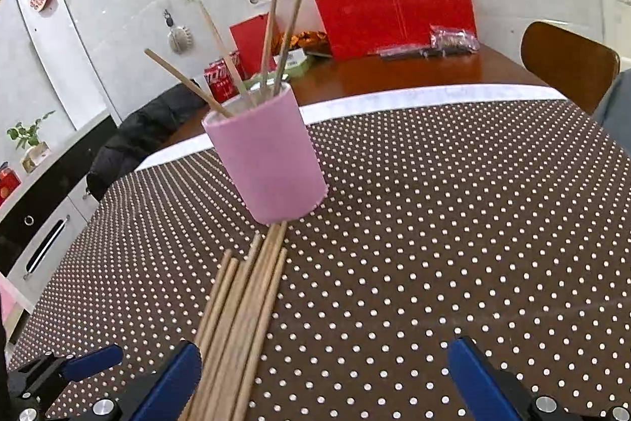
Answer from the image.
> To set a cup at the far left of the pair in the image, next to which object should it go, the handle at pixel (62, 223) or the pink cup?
the handle
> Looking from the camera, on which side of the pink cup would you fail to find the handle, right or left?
right
